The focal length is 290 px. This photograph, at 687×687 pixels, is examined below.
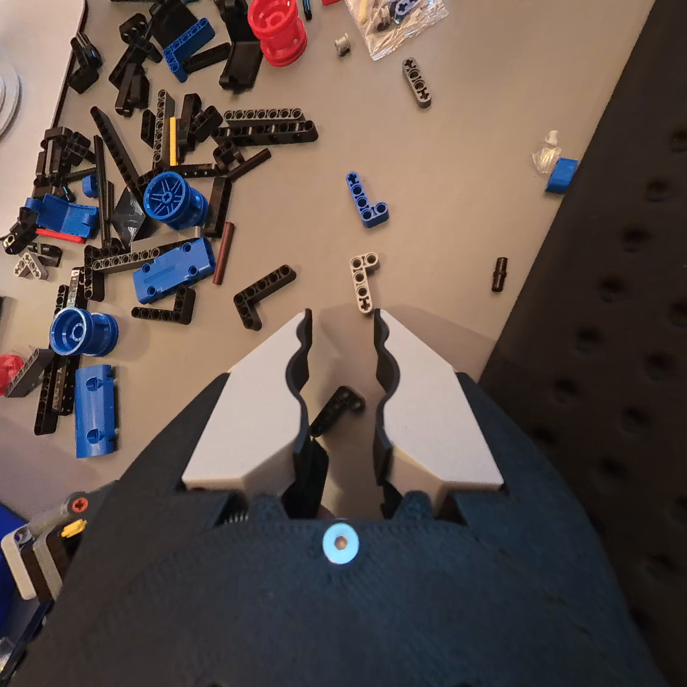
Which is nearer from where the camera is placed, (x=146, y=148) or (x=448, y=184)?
(x=448, y=184)

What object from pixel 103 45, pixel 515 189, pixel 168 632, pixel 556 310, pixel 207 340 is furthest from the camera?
pixel 103 45

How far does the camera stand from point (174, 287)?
0.596 feet

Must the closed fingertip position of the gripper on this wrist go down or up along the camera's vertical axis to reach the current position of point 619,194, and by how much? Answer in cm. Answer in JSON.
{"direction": "up", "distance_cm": 4.4}

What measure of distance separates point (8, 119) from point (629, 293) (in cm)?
43.9

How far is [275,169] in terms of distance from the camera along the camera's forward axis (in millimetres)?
180

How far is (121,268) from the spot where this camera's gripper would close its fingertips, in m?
0.160

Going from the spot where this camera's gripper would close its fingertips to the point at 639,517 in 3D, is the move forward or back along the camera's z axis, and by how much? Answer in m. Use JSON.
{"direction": "back", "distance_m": 0.049}

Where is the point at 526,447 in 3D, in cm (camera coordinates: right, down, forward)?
(4.4, 2.5, 6.9)

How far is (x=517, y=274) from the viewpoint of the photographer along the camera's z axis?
140mm

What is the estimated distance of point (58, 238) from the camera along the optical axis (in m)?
0.215

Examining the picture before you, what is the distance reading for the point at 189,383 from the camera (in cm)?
17.7

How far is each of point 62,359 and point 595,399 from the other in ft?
0.976

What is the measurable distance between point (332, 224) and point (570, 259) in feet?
0.381

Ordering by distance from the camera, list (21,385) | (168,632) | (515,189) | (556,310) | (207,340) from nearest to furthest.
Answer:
(168,632), (556,310), (515,189), (207,340), (21,385)

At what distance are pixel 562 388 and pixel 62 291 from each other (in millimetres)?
303

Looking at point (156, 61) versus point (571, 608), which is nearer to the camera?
point (571, 608)

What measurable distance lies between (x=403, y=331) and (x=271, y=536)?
0.272 ft

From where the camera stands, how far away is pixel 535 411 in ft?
0.376

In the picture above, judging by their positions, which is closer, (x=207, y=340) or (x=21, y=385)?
(x=207, y=340)

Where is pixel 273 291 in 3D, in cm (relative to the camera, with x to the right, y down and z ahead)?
(-4.1, -3.0, 16.9)

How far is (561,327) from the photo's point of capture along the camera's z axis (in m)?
0.116

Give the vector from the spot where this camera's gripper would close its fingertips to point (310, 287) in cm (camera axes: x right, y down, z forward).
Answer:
(-1.9, -1.7, 1.4)

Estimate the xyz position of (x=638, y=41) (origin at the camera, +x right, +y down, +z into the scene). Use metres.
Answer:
(0.136, -0.139, 0.133)

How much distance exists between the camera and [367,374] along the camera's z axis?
15.2 cm

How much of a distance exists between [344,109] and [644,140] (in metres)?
0.146

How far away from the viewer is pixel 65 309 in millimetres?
180
